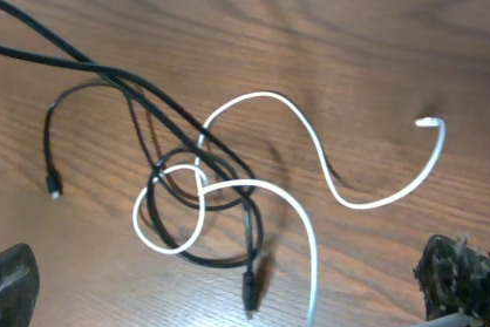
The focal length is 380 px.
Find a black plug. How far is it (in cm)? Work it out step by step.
Pixel: (250, 280)
Edge pixels: (250, 271), (250, 318)
Apparent size = 318 − 271 = 47 px
Real size ≈ 3.8 cm
Distance from the camera = focal length × real size ÷ apparent size = 380 × 3.8 ÷ 47 = 30.7 cm
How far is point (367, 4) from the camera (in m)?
0.341
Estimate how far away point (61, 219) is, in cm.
39.1
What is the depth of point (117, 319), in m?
0.348
